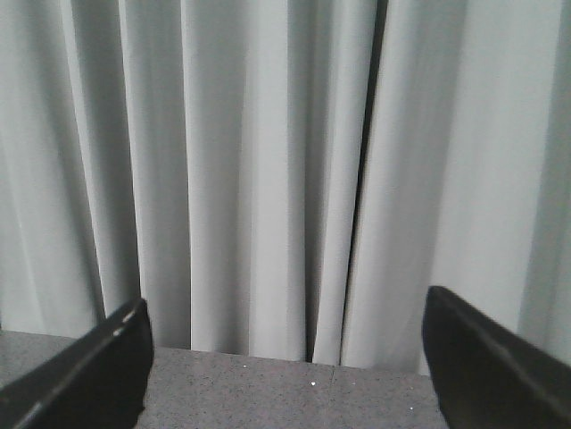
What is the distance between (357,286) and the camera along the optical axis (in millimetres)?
637

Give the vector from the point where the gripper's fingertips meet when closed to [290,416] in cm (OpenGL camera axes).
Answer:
(0.7, -23.6, -44.5)

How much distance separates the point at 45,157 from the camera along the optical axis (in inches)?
27.22

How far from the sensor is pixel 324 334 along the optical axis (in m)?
0.664

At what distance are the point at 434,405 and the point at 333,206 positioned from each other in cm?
29.1

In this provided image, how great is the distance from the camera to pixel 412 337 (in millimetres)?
685

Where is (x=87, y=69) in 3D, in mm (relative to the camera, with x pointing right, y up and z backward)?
(-286, 198, -651)

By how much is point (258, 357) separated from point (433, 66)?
49.5 centimetres

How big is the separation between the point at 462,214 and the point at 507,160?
94 mm

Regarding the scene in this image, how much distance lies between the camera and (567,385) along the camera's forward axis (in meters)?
0.069

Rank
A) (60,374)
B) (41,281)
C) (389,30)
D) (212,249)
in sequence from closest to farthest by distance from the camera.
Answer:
(60,374) → (389,30) → (212,249) → (41,281)

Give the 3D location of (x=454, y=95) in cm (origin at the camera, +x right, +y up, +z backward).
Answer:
(23.4, 14.8, -60.2)

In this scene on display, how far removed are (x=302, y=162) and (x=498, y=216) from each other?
0.906 feet

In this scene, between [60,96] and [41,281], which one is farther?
[41,281]

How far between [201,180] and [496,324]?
58.4 centimetres

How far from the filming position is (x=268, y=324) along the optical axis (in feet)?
2.269

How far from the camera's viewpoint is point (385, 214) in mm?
613

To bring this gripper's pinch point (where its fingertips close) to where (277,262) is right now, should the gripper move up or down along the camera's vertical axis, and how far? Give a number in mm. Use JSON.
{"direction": "down", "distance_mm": 55}

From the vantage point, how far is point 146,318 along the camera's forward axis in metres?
0.107

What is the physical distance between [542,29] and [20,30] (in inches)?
27.76

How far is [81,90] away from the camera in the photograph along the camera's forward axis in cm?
64.7

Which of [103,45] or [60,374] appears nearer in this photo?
[60,374]

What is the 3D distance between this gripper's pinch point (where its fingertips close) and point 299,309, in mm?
568

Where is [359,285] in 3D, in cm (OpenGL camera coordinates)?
(11.2, -11.7, -63.6)

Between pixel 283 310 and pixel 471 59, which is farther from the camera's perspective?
pixel 283 310

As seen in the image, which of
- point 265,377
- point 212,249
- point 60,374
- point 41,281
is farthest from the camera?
point 41,281

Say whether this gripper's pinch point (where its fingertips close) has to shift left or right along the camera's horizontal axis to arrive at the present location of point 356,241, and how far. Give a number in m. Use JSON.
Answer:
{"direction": "right", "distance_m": 0.103}
